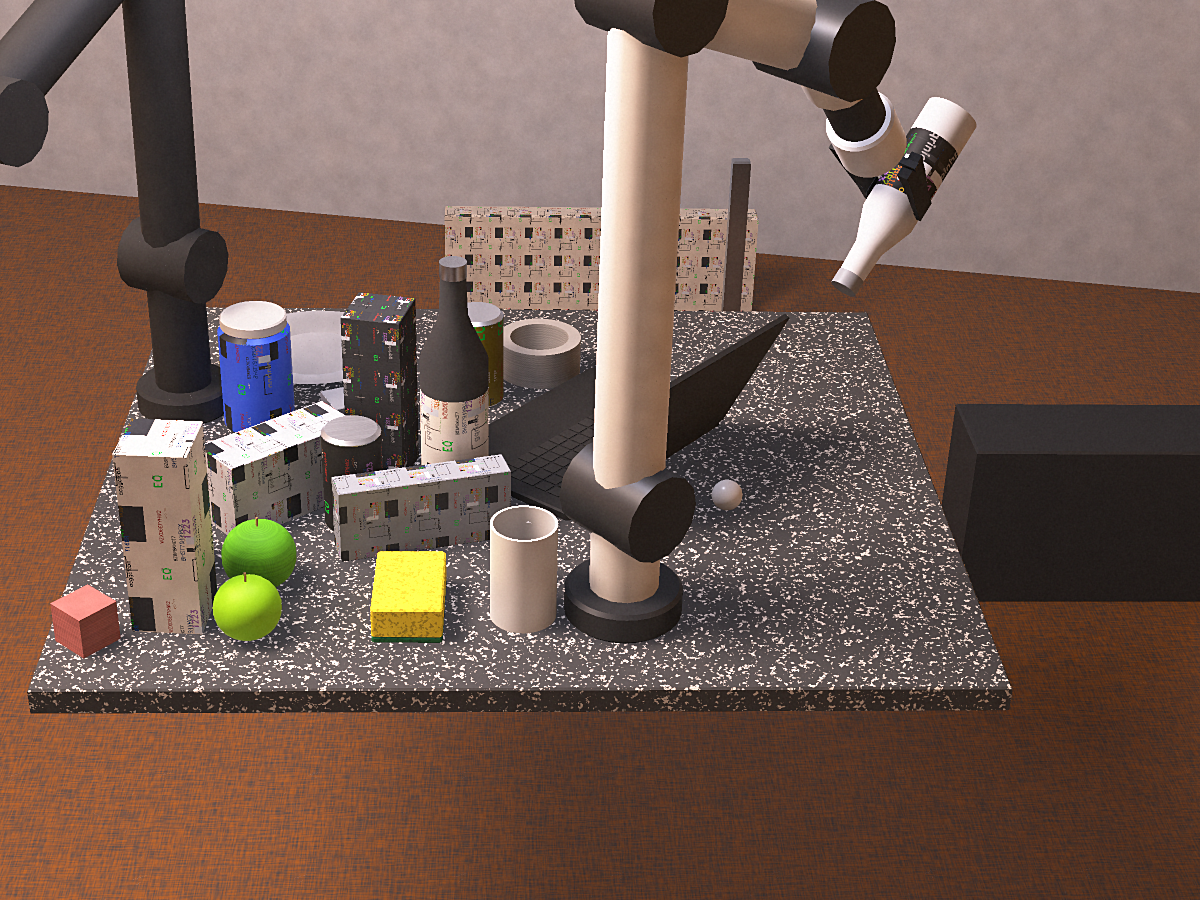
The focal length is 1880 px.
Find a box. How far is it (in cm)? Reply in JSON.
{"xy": [268, 469], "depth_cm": 206.4}
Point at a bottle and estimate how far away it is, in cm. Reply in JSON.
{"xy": [453, 376], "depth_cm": 204.1}
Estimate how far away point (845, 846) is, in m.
2.85
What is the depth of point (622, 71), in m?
1.66
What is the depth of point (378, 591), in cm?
192.7
